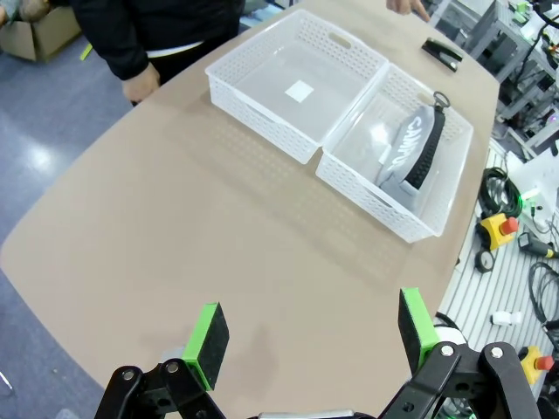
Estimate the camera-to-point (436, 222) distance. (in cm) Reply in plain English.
Roughly 44.6 centimetres from the viewpoint.

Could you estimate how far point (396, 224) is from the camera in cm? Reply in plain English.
It's roughly 46.7 centimetres from the lens.

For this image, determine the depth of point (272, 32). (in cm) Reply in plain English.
It's roughly 52.6 centimetres from the lens.

